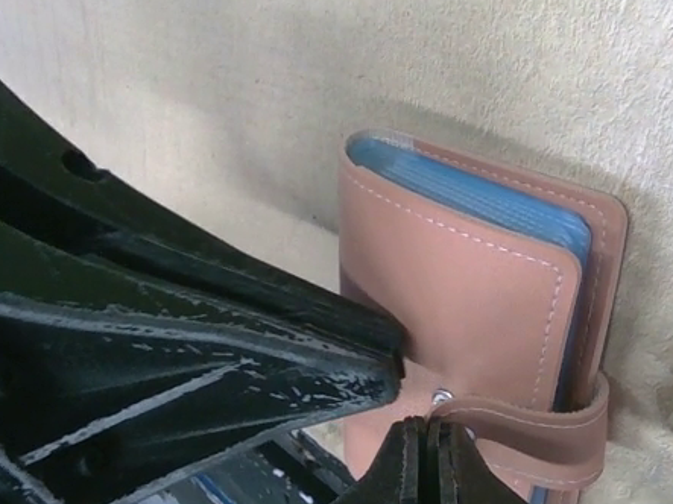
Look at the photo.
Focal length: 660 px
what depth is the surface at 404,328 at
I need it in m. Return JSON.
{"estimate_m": 0.156}
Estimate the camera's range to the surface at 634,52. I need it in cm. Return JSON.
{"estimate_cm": 11.5}
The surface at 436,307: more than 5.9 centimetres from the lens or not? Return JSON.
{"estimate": true}
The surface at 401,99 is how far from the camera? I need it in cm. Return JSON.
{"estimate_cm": 16.6}
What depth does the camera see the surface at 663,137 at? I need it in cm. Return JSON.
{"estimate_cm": 11.5}
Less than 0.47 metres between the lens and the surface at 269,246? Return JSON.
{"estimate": true}
